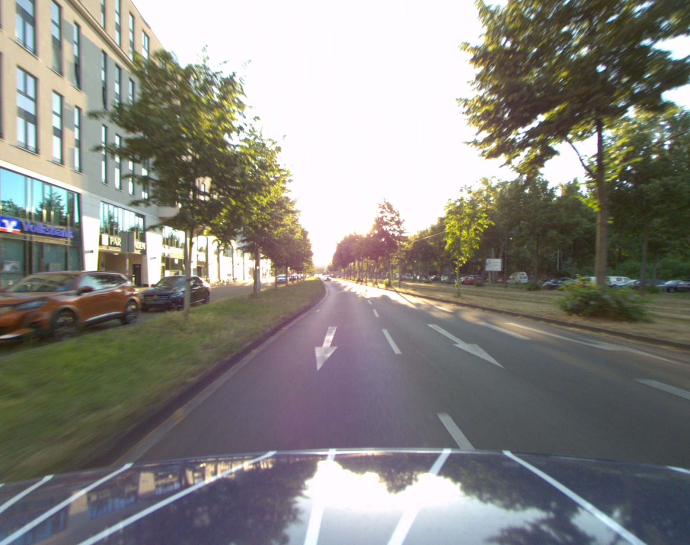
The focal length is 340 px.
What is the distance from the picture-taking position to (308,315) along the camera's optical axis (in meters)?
14.5

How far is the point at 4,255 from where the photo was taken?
1782 cm

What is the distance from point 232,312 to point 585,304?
11.2 metres

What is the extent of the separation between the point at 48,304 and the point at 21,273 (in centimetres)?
1770

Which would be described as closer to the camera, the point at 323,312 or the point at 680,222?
the point at 323,312

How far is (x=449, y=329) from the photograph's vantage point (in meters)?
10.3

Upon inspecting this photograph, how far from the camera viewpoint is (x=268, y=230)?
792 inches

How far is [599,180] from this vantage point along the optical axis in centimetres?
1026

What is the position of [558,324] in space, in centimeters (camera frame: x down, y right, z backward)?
(153, 618, -1008)

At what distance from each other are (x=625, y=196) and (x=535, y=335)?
17.9m

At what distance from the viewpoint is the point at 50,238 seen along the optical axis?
20.5 m

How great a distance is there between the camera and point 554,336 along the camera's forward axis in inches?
354

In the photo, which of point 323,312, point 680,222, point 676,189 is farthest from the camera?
point 680,222

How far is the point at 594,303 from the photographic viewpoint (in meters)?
10.0

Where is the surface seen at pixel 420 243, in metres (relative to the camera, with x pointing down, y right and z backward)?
(-4.98, 12.94, -59.80)

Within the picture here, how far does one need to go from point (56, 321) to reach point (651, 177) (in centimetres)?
2650

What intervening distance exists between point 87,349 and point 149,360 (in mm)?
1600

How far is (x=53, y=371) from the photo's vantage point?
4.76 metres

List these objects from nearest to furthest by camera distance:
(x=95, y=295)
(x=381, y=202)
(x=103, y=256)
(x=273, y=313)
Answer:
(x=95, y=295) < (x=273, y=313) < (x=103, y=256) < (x=381, y=202)

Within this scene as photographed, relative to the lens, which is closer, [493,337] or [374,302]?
[493,337]

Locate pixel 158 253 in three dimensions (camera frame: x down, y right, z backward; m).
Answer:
(-1.94, -19.34, -34.39)

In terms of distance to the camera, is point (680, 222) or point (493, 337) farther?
point (680, 222)

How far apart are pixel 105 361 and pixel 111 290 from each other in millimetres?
4364
